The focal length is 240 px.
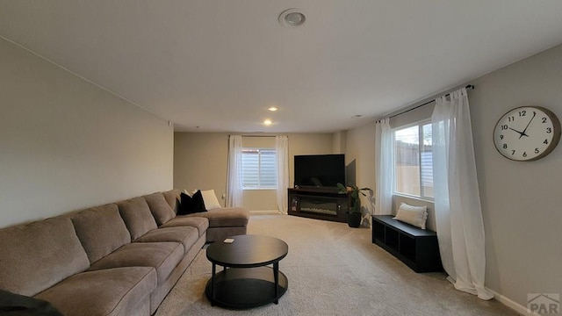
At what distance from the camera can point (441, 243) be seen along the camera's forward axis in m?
3.00

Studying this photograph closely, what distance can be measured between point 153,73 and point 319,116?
2.91 metres

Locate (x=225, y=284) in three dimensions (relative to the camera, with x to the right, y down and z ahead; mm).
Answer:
(-596, 1356, 2615)

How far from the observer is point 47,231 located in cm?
188

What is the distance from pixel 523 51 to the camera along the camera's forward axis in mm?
2035

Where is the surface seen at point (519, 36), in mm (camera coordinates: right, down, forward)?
(1751, -893, 1797)

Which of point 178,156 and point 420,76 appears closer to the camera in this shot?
point 420,76

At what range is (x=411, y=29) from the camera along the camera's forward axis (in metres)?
1.68

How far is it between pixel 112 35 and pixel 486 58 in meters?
3.05

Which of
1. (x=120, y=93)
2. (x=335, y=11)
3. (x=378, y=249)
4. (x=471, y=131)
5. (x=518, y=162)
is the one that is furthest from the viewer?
(x=378, y=249)

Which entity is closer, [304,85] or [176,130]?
[304,85]

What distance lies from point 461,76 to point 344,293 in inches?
102

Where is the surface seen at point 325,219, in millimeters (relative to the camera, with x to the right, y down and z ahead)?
(1092, 1503, 6027)

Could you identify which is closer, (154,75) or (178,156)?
(154,75)

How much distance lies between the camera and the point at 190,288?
2648mm

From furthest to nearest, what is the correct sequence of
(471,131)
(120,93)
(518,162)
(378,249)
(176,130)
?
(176,130)
(378,249)
(120,93)
(471,131)
(518,162)

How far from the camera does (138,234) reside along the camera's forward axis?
2.90 m

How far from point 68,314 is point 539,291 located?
3499 mm

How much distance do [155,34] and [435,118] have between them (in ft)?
10.4

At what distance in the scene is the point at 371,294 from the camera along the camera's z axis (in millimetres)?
2527

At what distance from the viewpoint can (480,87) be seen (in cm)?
260

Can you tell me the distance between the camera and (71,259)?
1925 millimetres

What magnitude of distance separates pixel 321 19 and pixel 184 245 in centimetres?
267
